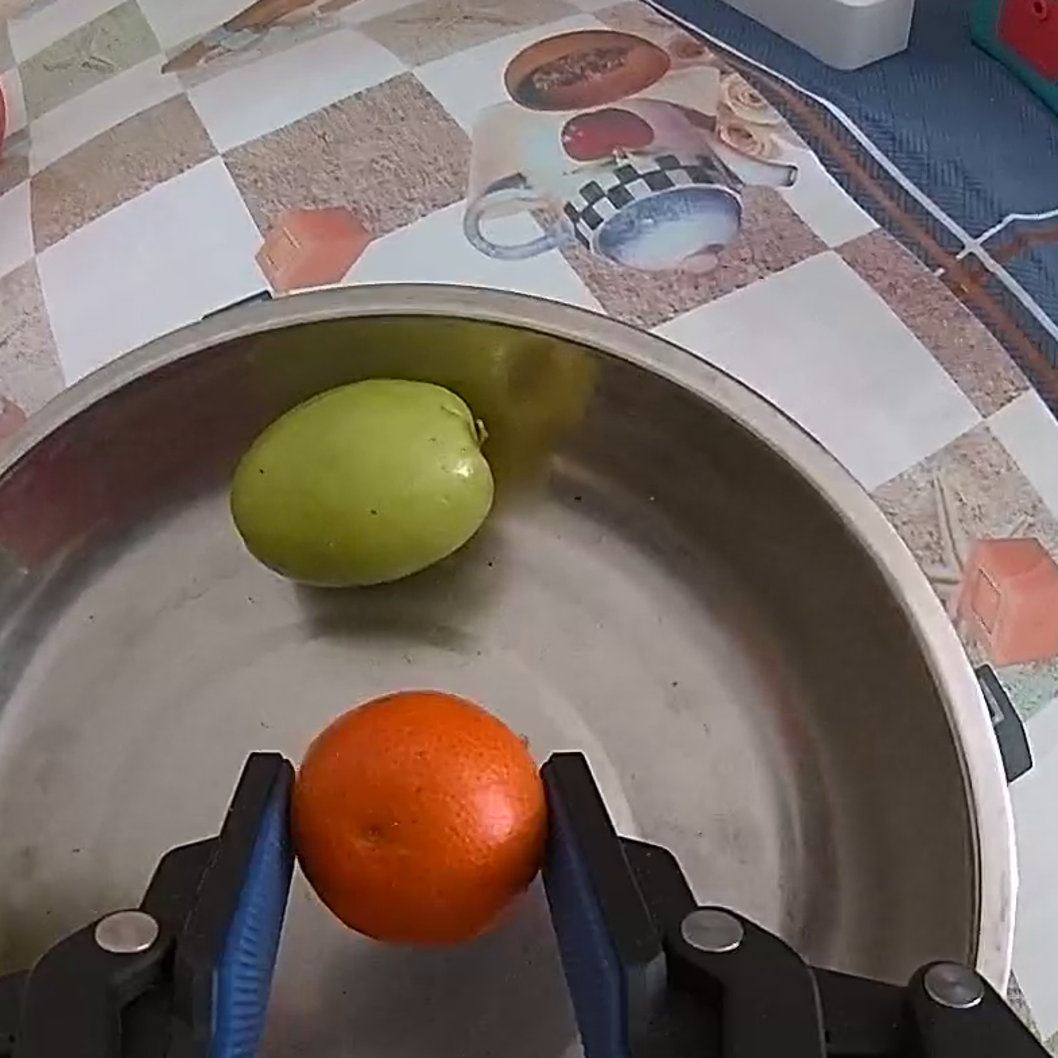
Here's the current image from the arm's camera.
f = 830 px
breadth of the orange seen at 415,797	3.4 cm
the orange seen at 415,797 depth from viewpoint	10.0 cm
